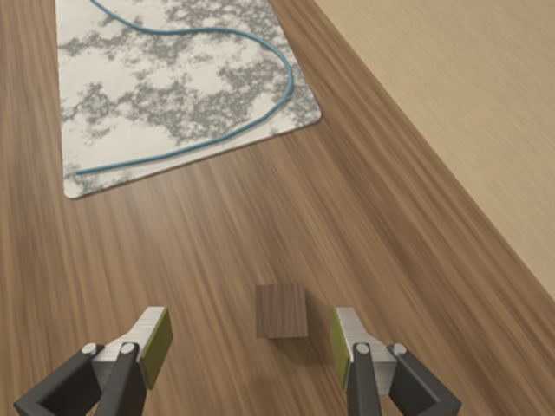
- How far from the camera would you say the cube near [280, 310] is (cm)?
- approx. 16.0 centimetres
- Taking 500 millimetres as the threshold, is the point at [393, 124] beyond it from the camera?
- no
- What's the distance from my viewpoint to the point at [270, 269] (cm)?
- approx. 19.8 centimetres
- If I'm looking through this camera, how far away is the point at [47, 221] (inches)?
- approx. 8.8 inches
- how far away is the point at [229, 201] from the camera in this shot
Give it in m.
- approx. 0.218 metres
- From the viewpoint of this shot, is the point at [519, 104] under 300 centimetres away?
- yes
